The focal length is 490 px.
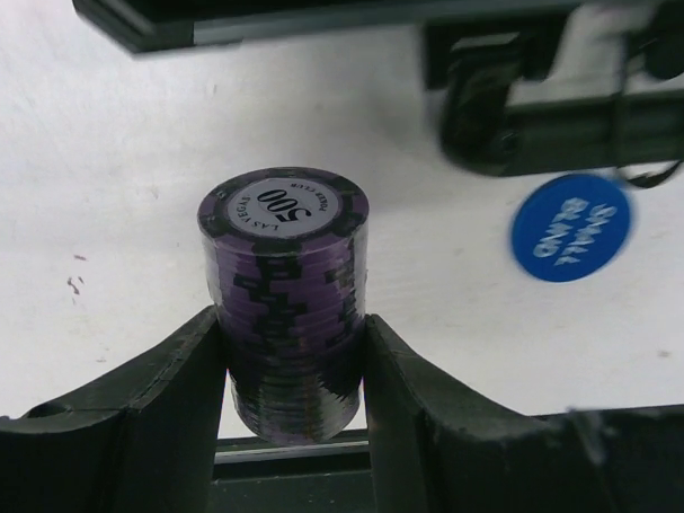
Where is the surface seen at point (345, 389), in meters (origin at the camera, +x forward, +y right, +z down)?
(0.130, 0.001, 0.035)

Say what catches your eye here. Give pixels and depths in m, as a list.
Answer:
- blue disc (570,227): 0.202 m

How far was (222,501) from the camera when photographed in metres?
0.294

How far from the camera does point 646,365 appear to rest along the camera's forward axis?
0.248m

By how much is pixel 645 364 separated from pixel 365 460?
155 mm

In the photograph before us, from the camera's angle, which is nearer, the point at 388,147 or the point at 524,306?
the point at 388,147

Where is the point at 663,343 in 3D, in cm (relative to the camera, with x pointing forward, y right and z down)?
(24.1, 15.4, 4.2)

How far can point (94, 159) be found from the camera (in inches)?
7.06

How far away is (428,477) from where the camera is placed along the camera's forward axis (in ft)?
0.210

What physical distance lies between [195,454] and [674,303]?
0.730 feet

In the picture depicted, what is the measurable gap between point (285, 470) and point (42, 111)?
8.89 inches

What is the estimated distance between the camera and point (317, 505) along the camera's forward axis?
300 mm

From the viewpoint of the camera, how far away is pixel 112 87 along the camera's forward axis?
16.6cm

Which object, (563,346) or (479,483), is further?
(563,346)

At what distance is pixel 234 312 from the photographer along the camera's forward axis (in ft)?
0.372

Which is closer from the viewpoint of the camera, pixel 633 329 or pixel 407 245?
pixel 407 245

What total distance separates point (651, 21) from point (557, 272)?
10.2 centimetres

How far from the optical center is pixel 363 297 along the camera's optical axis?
12.4 cm
